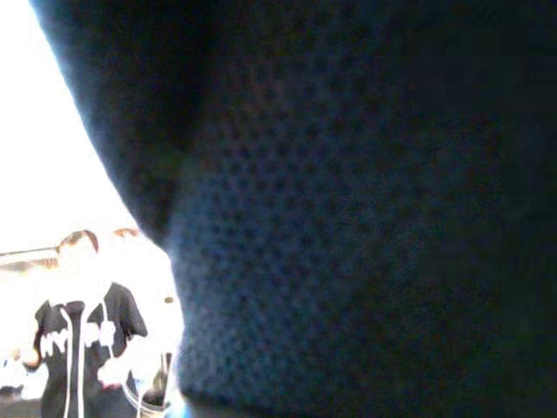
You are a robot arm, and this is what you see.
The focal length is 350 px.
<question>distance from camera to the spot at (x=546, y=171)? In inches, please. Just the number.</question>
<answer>2.4</answer>
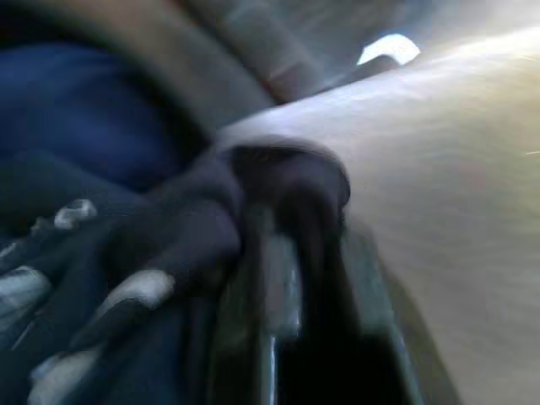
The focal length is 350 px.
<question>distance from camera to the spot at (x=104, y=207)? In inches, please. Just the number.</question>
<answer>4.7</answer>
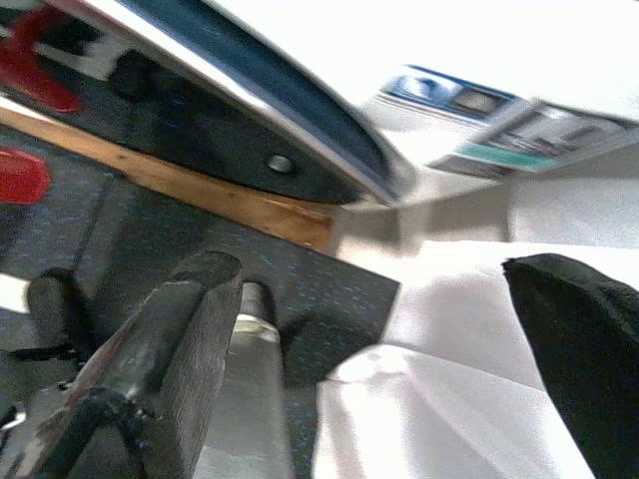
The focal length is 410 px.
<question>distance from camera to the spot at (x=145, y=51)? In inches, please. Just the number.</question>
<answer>5.9</answer>
